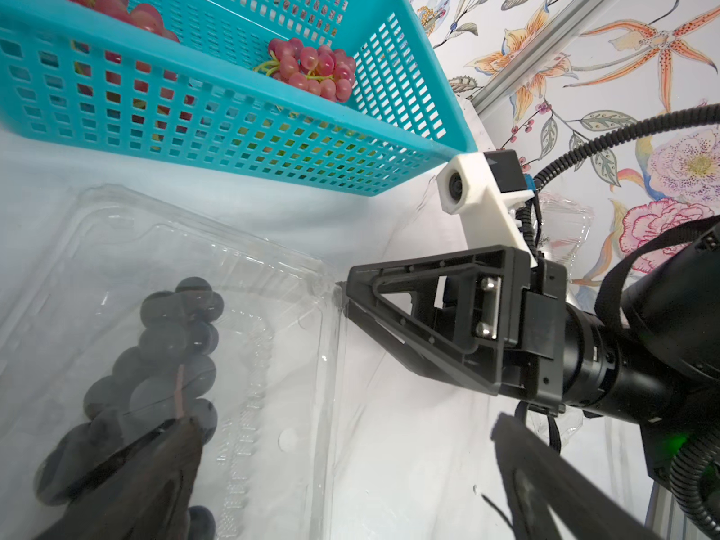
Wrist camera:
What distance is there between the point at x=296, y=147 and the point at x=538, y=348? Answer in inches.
~7.1 inches
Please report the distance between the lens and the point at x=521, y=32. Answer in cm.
~57.2 centimeters
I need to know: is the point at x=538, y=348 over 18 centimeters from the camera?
no
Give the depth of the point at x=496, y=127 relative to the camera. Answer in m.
~0.701 meters
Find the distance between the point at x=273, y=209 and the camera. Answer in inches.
~9.7 inches
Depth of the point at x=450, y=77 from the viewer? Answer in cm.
~60.6 centimeters
